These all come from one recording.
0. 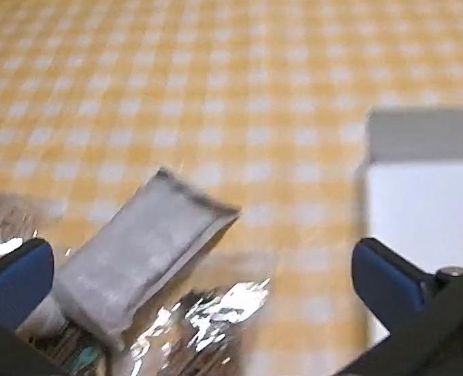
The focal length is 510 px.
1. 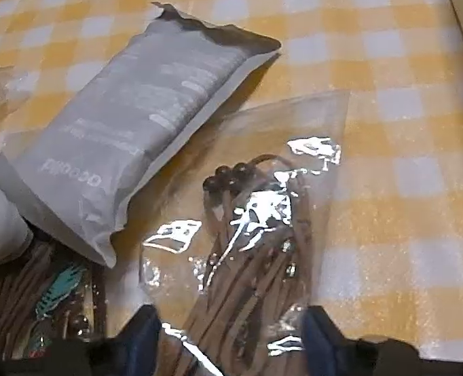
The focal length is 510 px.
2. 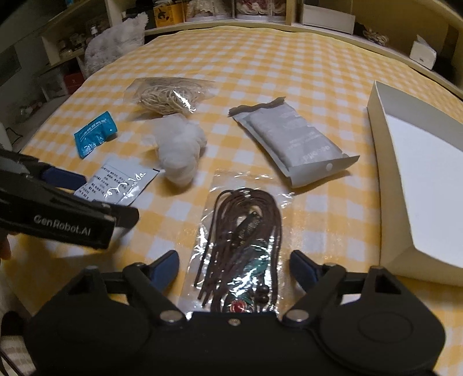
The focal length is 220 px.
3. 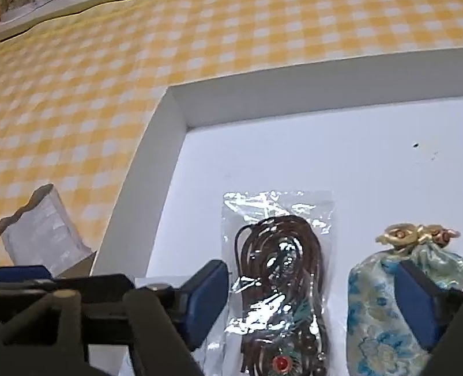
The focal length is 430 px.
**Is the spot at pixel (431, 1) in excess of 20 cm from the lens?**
Yes

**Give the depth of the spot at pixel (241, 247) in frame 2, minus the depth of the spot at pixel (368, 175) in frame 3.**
-14.9 cm

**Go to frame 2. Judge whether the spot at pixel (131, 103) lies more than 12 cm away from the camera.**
Yes

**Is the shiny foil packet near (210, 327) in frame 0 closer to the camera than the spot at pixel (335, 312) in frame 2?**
No

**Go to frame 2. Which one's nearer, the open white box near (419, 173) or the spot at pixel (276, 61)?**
The open white box near (419, 173)

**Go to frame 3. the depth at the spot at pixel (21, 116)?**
51.5 cm

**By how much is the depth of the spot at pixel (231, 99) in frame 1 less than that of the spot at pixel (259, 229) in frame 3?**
6.1 cm

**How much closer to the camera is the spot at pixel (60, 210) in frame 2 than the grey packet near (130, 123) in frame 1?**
12.4 cm

